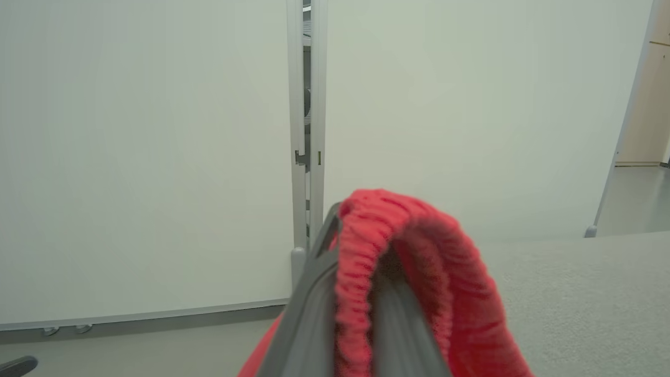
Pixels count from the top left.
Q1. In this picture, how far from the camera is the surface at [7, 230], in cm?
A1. About 67.6cm

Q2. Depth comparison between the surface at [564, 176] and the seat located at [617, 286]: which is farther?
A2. The surface at [564, 176]

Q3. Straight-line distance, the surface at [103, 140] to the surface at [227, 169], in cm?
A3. About 26.3cm

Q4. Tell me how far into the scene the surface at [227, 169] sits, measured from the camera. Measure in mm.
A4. About 732mm

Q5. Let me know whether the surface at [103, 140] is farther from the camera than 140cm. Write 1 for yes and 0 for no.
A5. 0

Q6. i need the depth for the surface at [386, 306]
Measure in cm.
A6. About 6.8cm

